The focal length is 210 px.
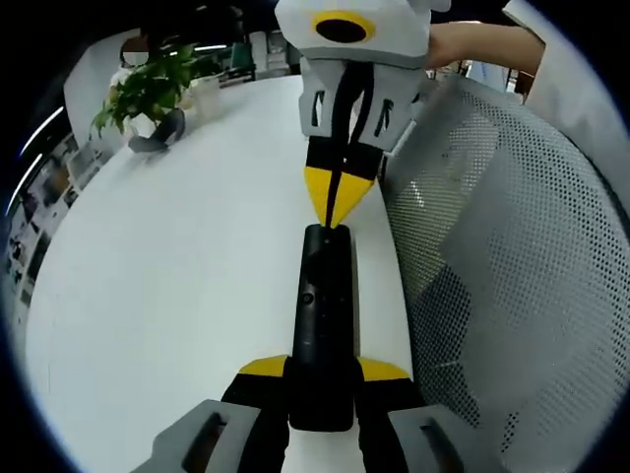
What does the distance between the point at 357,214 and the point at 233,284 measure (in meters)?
0.132

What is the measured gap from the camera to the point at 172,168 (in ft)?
0.932

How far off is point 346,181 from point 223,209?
0.495ft

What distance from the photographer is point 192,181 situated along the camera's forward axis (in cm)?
25.0

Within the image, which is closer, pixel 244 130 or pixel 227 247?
pixel 227 247

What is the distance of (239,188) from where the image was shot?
23.0 centimetres

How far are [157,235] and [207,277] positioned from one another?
114 millimetres

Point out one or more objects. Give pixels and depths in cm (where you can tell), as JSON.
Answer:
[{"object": "potted plant", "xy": [148, 93]}, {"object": "slim black remote control", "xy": [324, 296], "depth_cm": 13.1}, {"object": "white table", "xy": [177, 276], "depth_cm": 16.1}]

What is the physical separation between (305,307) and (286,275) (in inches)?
1.71

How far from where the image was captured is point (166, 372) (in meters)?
0.110

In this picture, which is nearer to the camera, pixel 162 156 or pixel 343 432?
pixel 343 432

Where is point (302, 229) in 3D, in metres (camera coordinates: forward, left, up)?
(0.191, 0.022, 0.024)

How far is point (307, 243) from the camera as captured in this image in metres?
0.159

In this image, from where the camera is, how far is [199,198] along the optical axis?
0.225 meters

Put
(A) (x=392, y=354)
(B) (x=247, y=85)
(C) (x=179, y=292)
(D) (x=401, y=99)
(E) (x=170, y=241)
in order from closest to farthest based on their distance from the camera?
(D) (x=401, y=99) < (A) (x=392, y=354) < (C) (x=179, y=292) < (E) (x=170, y=241) < (B) (x=247, y=85)

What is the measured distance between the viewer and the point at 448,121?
0.145 meters

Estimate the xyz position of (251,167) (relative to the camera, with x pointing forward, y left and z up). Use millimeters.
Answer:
(259, 105, 123)

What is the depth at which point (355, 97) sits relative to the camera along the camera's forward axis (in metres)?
0.117
